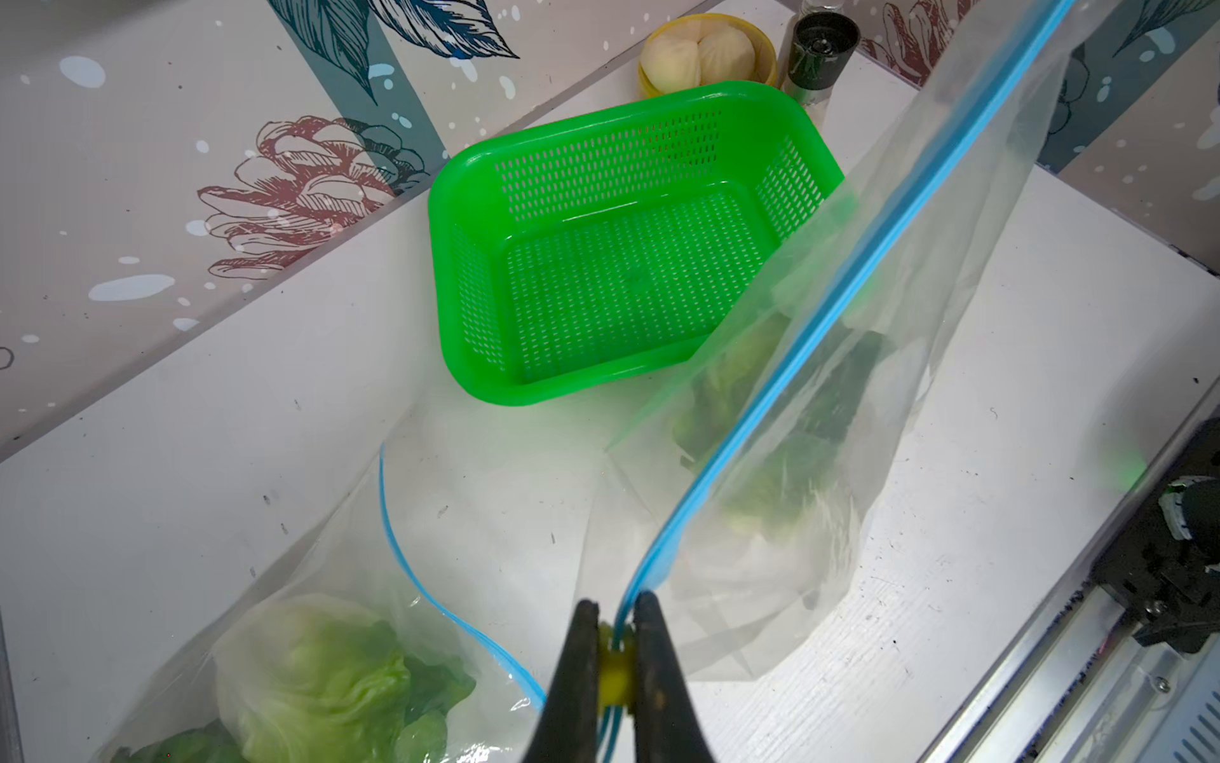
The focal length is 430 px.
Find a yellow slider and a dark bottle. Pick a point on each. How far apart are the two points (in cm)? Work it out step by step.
Yellow slider: pixel (614, 668), depth ≈ 8.0 cm
Dark bottle: pixel (823, 48), depth ≈ 42.0 cm
Offset in the image plane ≈ 40.9 cm
Depth offset = 42.0 − 8.0 = 34.0 cm
Distance = √(offset in the image plane² + depth offset²) = √(40.9² + 34.0²) = 53.2 cm
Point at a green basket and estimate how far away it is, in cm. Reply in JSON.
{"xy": [628, 263], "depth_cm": 47.9}
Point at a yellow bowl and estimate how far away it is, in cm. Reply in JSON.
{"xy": [701, 54], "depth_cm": 51.1}
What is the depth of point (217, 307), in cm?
52.1
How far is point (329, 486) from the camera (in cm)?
41.2
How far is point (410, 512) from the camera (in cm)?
39.8
